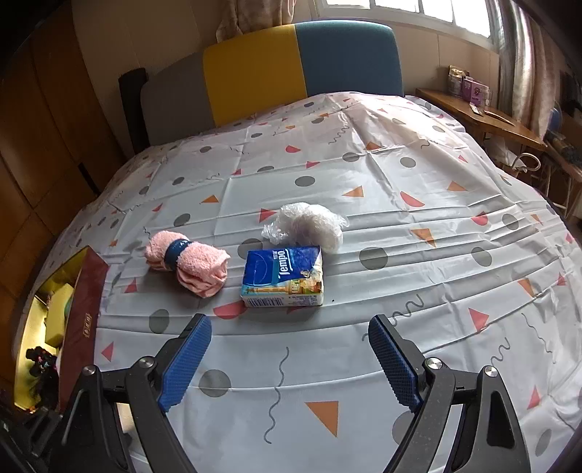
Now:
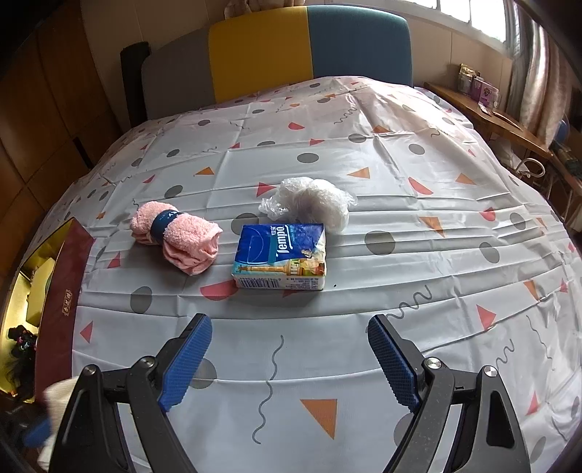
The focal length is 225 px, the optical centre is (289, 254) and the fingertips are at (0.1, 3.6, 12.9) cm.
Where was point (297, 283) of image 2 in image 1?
[298, 300]
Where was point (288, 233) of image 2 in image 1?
[288, 256]
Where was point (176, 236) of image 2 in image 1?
[189, 264]
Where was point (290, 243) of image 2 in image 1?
[290, 265]
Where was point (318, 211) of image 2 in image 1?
[314, 234]
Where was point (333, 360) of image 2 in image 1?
[333, 366]
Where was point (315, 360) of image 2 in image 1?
[318, 367]
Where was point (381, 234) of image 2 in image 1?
[374, 250]
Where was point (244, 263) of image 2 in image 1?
[251, 285]
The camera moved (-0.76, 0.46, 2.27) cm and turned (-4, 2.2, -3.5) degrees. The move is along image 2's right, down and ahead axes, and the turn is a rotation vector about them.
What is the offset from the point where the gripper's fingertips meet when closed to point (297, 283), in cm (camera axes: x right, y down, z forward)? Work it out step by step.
Same point in image 1: (298, 300)
Lens distortion: small
Without the rotation = (298, 300) rotated by (4, -2.2, 3.5) degrees = (287, 284)
Shift in x = 287 - 297 = -10 px
Pixels from centre = 287 - 289 = -2 px
Depth = (focal length · move right - pixels from centre · move ahead) / shift = (225 · (-0.76) - (-2) · 2.27) / (-10) = (-171 - (-4.54)) / (-10) = -166.46 / (-10) = 16.6 cm
Right of the camera = (x - centre x) · depth / focal length = (297 - 289) · 16.6 / 225 = 0.6 cm
Down from the camera = (y - centre y) · depth / focal length = (283 - 254) · 16.6 / 225 = 2.1 cm
From the fingertips = (right, down, depth) - fingertips = (0.6, 2.1, 16.6) - (0.1, 3.6, 12.9) = (0.5, -1.5, 3.7) cm
Would the fingertips close on that exact spot? no
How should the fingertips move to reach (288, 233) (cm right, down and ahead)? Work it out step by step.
Same point in image 1: (288, 256)
Lens distortion: small
Without the rotation = (288, 256) rotated by (4, -2.2, 3.5) degrees = (280, 240)
Shift in x = 280 - 288 = -8 px, too small to triangulate
Estimated depth ≈ 18.5 cm
Right of the camera = (x - centre x) · depth / focal length = (288 - 289) · 18.5 / 225 = -0.1 cm
Down from the camera = (y - centre y) · depth / focal length = (233 - 254) · 18.5 / 225 = -1.7 cm
From the fingertips = (right, down, depth) - fingertips = (-0.1, -1.7, 18.5) - (0.1, 3.6, 12.9) = (-0.2, -5.3, 5.6) cm
Would the fingertips close on that exact spot? no
